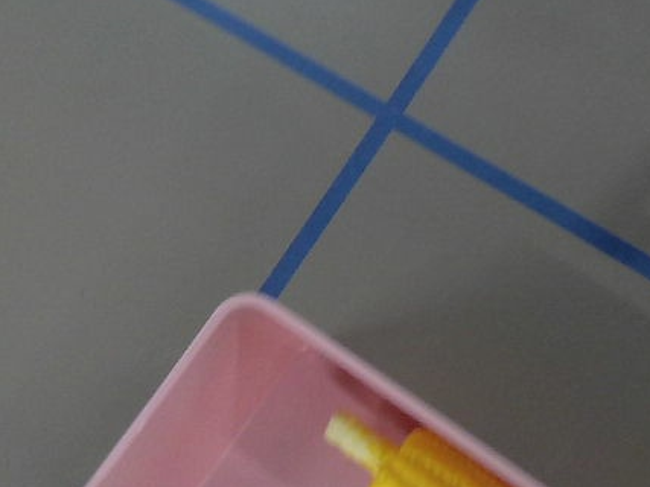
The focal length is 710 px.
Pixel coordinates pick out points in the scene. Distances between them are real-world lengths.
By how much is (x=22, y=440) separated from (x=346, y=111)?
22.9 cm

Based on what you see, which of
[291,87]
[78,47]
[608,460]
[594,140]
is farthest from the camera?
[78,47]

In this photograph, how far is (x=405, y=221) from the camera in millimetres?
342

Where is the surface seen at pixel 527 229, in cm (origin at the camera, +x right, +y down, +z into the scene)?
(9.5, -0.7, 32.9)

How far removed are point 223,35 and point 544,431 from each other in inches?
10.07

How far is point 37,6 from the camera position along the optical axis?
40.7 centimetres

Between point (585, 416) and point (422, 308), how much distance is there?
0.088m

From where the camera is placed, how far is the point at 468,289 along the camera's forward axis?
12.95 inches

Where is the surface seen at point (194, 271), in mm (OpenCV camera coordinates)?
(-65, 14, 357)

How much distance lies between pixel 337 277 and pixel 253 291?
1.65 inches

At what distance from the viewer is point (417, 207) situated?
1.122 feet

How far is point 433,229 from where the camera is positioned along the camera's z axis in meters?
0.338

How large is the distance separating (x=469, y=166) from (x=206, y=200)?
132mm

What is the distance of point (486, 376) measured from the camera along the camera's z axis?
31.9cm

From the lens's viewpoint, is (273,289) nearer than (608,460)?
No

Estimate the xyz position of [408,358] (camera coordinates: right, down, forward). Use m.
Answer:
(0.039, 0.054, 0.327)

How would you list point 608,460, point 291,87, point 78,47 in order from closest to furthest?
point 608,460 < point 291,87 < point 78,47

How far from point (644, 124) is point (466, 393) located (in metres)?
0.153

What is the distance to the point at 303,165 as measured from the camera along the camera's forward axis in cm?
35.8

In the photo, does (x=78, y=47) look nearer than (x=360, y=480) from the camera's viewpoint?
No

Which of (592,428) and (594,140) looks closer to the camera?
(592,428)

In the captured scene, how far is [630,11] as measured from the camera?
0.341 meters

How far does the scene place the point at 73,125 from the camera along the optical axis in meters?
0.388
